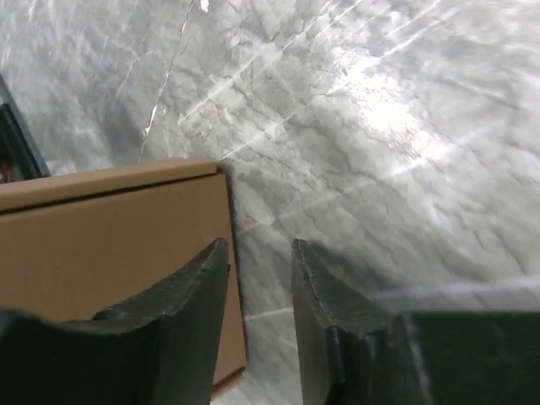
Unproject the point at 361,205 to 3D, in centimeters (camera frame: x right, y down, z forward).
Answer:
(3.2, 0.1, 13.0)

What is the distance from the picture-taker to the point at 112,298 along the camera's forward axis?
0.454ft

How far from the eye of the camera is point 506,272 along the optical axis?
0.102 m

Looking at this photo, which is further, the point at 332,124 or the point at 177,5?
the point at 177,5

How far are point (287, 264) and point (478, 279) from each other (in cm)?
7.7

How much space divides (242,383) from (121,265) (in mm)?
110

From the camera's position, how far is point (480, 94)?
0.098 m

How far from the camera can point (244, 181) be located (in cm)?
17.0

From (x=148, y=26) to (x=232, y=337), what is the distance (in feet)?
0.551

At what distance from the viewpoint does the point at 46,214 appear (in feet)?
0.393

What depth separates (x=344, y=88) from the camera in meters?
0.125

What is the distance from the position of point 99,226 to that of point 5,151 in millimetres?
397

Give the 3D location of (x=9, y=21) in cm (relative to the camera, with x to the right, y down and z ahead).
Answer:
(-25.5, -17.6, 36.1)

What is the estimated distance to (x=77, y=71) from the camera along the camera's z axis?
10.75 inches

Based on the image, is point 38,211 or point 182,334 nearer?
point 182,334

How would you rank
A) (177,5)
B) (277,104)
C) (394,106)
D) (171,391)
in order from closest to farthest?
1. (171,391)
2. (394,106)
3. (277,104)
4. (177,5)

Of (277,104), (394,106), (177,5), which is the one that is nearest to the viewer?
(394,106)

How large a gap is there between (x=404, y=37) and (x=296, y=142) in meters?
0.053

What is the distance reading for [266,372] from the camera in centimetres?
19.0

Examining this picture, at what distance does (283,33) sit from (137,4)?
0.109 metres

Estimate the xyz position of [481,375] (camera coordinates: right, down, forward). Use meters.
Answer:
(0.018, 0.014, 0.031)

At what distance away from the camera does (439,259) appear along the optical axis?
115 millimetres

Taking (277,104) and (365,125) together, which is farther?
(277,104)
